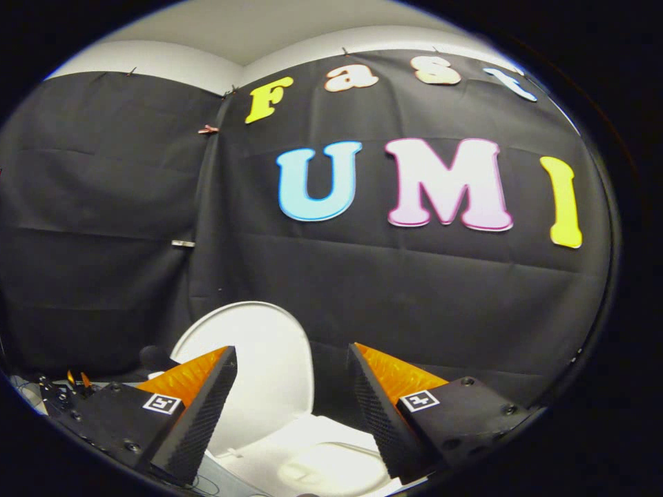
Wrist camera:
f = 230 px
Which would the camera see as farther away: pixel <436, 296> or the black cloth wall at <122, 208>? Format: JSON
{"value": "black cloth wall at <122, 208>"}

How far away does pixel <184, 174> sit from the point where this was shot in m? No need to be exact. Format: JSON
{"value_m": 0.96}

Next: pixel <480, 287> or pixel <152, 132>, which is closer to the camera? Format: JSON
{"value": "pixel <480, 287>"}

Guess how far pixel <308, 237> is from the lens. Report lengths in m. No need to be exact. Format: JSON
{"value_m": 0.80}

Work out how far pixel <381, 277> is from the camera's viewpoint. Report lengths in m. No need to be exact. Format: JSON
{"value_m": 0.66}

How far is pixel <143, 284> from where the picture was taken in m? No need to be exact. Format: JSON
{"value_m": 0.80}

